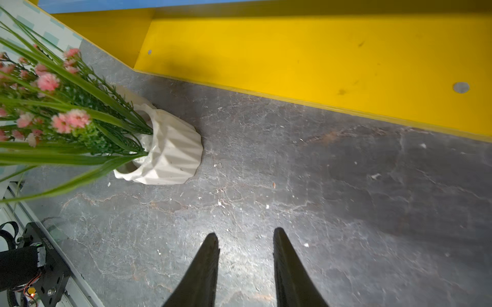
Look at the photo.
Lateral offset direction of the white pot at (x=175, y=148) relative to the TCP: left or right?
Answer:
Confirmed: left.
Measured only along the gripper's pointing direction, how far away from the fingertips is the white pot (m)?
Answer:
Approximately 0.120 m.
